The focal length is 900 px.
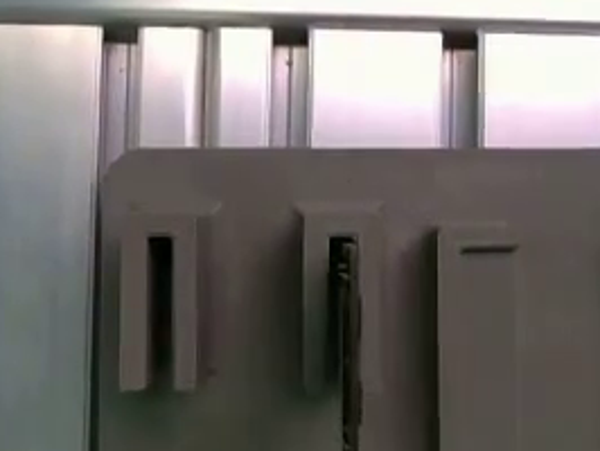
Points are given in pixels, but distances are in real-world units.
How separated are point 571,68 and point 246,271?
0.089 m

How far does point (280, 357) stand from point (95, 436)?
1.82 inches

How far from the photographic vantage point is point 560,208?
7.86 inches

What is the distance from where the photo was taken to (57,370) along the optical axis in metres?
0.204

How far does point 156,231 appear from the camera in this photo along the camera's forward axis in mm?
177

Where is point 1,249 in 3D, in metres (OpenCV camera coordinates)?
(-0.069, 0.005, 0.205)

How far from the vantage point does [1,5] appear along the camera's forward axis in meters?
0.205

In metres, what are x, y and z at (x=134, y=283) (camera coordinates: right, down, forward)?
(-0.033, 0.011, 0.176)

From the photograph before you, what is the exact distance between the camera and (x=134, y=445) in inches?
7.86

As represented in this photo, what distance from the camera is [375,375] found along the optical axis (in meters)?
0.193

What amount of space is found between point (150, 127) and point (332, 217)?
0.051 meters

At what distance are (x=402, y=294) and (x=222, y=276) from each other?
0.040m

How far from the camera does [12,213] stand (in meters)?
0.205

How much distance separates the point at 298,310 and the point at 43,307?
0.058 metres

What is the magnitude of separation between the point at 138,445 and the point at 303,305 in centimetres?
4.9

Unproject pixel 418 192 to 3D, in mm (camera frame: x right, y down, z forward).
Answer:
(26, -7, 199)

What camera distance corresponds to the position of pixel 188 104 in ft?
0.675

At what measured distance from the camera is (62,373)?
0.204 metres
